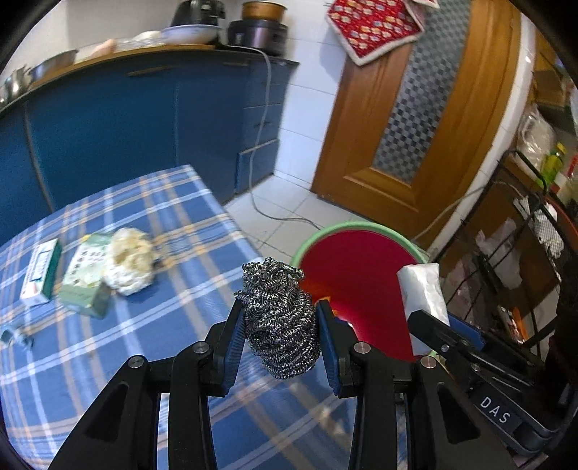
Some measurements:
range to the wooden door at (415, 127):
0.85 m
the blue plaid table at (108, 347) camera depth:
0.14 m
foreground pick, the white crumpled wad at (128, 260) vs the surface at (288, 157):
The white crumpled wad at (128, 260)
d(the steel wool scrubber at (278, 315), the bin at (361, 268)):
0.33 m
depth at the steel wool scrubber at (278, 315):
0.10 m
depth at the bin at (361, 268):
0.39 m
